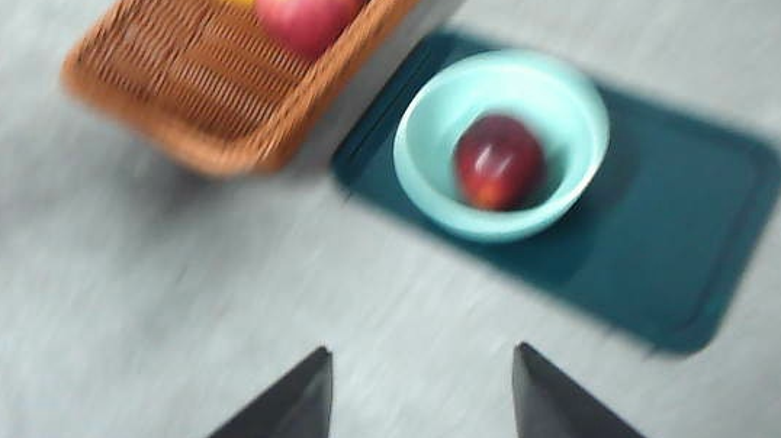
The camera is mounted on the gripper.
Operator: Could the gripper sweep through the whole left half of the photo and hit the teal bowl at <568, 112>?
Robot: No
Operator: Would a left-to-right scan of this photo reach the plum before the red apple?
Robot: No
Operator: Would pushing the plum toward the red apple send it rightward in this image?
Robot: No
